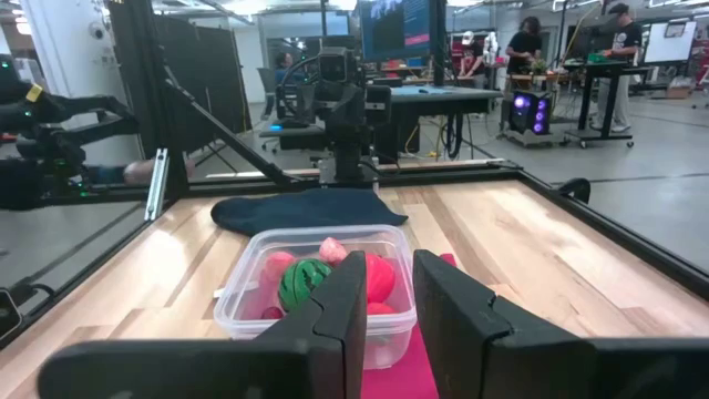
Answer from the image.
(1) left or right for the striped green ball
Solution: Left.
(2) Guess how far the red toy fruit located at column 380, row 270 is from the lens. Don't use digits.
Solution: Thirty-six centimetres.
(3) How far to go forward till I'm level with the striped green ball? Don't use digits.
Solution: Twenty centimetres.
